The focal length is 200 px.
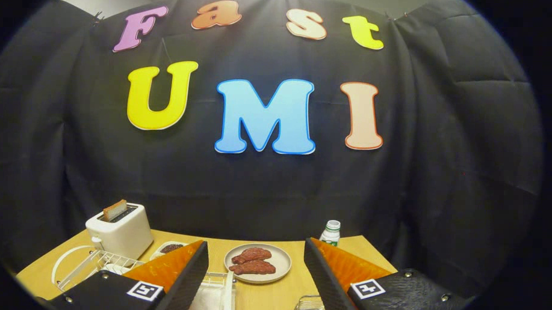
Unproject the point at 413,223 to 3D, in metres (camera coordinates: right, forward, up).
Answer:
(0.620, 0.662, -0.333)

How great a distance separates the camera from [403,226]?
2.392 feet

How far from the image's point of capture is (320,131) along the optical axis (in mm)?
678

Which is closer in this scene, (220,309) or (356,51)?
(220,309)

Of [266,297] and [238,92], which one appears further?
[238,92]

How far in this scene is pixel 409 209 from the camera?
27.82 inches

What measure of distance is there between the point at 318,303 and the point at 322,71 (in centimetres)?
83.7

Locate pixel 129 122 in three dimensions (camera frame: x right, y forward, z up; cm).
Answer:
(-57.3, 61.5, 16.0)

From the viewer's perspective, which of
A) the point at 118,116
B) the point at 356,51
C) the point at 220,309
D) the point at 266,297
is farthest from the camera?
the point at 356,51

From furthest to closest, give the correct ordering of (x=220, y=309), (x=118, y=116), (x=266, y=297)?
(x=118, y=116), (x=266, y=297), (x=220, y=309)

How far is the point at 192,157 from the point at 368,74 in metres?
0.79

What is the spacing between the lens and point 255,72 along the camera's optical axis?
65.5cm

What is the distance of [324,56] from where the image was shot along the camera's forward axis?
67.1cm

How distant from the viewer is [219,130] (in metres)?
0.65

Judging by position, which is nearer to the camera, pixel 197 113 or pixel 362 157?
pixel 197 113

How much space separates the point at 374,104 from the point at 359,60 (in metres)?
0.23

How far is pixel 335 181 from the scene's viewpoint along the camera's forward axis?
2.265 feet

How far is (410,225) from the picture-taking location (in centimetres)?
67.8

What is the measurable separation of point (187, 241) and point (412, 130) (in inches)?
40.84

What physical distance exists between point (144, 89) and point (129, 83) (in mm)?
103

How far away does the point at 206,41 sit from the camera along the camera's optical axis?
631mm

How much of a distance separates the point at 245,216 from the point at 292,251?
0.23 m

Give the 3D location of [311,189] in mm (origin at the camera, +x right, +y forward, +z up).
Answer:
(128, 685, -140)
